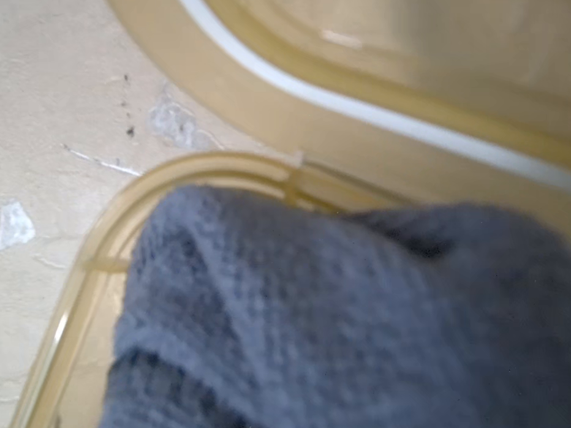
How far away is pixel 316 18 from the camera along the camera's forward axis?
125mm

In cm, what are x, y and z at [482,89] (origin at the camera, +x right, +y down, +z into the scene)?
(4.9, -3.0, 11.8)

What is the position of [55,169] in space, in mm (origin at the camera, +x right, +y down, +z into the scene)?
(-81, -15, 133)

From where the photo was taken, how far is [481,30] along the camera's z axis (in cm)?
11.9

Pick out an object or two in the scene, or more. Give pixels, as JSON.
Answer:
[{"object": "cloth", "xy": [391, 379]}]

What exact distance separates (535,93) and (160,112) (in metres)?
0.103

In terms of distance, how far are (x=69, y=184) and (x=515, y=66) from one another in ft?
0.443

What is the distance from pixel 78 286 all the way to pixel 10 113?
2.62 inches

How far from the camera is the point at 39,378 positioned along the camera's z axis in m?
0.130

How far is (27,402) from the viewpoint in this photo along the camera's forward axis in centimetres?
13.0

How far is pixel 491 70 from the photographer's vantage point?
0.388 feet

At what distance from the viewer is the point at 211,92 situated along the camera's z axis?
0.127 meters

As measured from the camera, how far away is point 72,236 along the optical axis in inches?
5.14

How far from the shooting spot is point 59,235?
0.430 feet

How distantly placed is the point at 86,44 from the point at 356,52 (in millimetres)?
91
